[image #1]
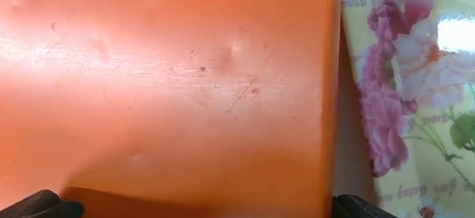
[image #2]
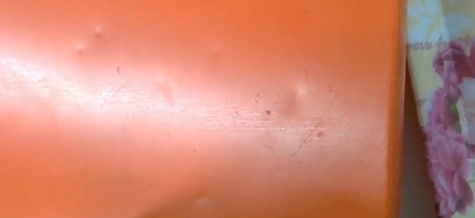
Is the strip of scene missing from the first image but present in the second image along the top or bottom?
top
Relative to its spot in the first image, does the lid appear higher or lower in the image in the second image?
lower
